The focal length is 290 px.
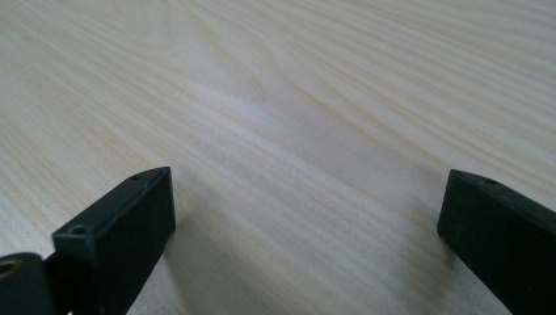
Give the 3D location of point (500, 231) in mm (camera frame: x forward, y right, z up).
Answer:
(66, 52, -17)

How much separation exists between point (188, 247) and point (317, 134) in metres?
0.064

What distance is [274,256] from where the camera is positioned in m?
0.094

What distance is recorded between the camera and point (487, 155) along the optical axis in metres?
0.109

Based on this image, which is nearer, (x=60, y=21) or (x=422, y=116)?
(x=422, y=116)

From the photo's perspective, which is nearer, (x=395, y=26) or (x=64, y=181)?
(x=64, y=181)

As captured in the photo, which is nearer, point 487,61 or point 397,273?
point 397,273

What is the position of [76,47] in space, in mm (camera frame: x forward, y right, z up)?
(139, -99, 54)

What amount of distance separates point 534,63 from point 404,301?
125 millimetres

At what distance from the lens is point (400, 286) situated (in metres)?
0.089

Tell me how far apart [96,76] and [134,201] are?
0.315 ft

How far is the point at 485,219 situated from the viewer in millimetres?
70

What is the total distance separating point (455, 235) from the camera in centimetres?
7.9

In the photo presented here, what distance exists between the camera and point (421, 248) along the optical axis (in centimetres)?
9.4

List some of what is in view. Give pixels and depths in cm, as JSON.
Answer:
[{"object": "bench", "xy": [274, 99], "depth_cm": 12.3}]

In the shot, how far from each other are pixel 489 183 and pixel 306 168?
0.185 feet

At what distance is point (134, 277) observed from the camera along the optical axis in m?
0.065

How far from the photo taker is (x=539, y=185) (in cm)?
10.3
